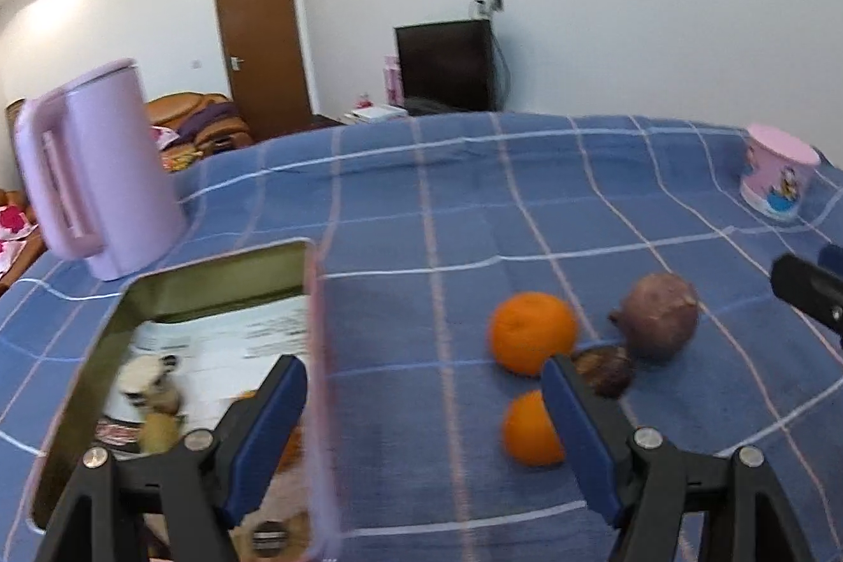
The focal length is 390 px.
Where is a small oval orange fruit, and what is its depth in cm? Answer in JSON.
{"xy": [534, 328], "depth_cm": 17.9}
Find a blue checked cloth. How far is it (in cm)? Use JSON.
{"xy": [431, 218], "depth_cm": 34.4}
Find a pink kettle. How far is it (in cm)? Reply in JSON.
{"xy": [99, 184], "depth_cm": 27.3}
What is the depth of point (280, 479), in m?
0.150
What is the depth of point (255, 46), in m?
3.374
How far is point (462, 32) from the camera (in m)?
1.463
